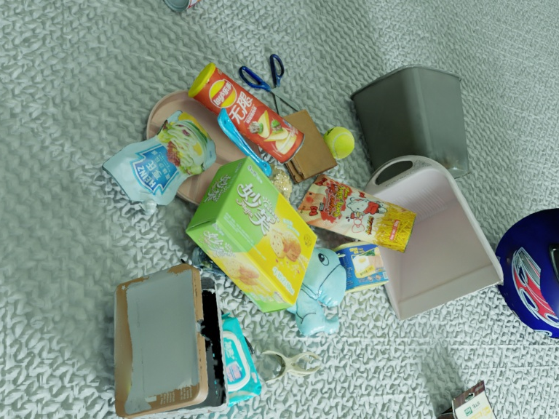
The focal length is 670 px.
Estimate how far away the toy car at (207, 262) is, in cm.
107.1
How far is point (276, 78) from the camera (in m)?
1.34
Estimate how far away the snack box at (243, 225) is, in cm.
108.7
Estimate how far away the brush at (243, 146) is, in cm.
113.8
